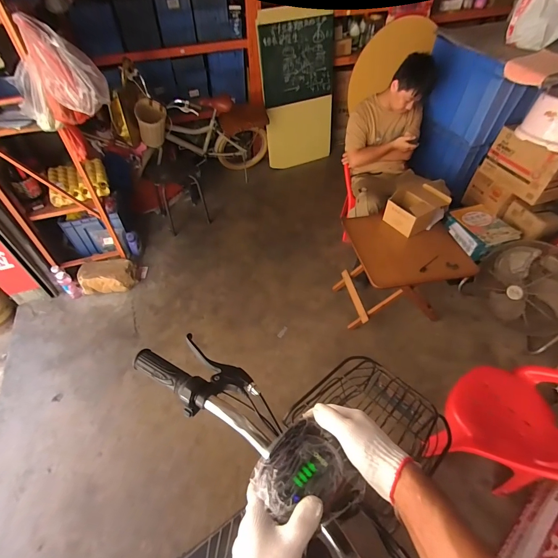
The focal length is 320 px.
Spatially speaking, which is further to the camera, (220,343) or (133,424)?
(220,343)

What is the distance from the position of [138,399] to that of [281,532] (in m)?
1.389

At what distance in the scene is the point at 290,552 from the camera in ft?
0.966

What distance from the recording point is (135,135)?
7.507 feet

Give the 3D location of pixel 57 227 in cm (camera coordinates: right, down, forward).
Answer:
(-135.0, -31.2, 188.2)

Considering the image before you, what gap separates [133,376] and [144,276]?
0.732m

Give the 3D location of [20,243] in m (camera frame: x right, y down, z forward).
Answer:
(-1.362, -0.184, 1.619)

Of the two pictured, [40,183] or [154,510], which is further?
[40,183]

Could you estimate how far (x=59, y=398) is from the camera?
1.433m

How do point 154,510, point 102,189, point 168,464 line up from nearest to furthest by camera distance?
point 154,510
point 168,464
point 102,189

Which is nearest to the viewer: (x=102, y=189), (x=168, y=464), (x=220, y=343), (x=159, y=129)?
(x=168, y=464)

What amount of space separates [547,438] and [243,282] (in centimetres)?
154.0

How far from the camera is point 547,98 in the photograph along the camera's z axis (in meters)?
1.557

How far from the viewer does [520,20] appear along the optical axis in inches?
68.03

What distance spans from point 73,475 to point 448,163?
8.541 feet

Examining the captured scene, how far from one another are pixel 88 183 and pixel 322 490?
72.54 inches

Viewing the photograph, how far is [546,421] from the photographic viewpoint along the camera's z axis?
3.817 feet

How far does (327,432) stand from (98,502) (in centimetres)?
133.1

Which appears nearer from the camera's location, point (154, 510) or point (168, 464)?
point (154, 510)

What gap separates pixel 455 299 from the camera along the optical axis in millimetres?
1934

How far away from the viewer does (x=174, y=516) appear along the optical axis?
116.4cm

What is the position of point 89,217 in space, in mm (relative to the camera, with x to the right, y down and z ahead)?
(-1176, -374, 1924)

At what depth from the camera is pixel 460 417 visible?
115.8cm
